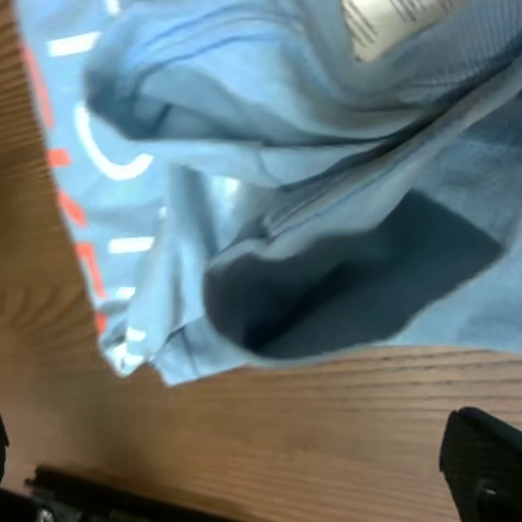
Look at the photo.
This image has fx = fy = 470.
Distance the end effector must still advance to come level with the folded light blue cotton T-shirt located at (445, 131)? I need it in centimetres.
5.4 cm ahead.
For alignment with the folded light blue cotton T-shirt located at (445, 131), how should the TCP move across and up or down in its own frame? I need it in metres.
Shift 0.058 m to the right and 0.051 m up.
